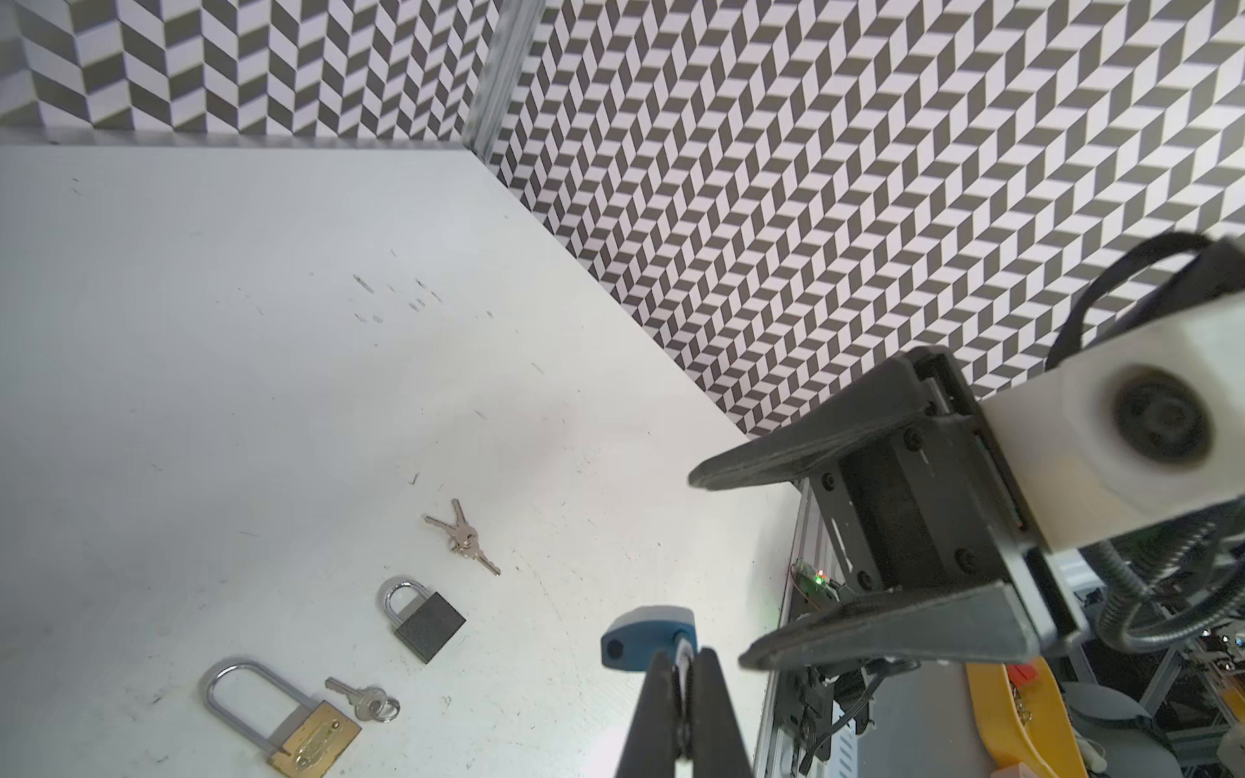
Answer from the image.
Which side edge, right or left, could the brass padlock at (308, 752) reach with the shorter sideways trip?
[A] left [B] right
A

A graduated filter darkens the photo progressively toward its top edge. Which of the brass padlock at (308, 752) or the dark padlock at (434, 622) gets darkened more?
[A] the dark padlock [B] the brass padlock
A

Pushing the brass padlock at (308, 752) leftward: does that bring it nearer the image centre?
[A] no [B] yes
A

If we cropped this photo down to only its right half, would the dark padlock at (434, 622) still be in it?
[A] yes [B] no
B

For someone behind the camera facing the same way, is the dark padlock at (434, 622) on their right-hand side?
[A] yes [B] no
B

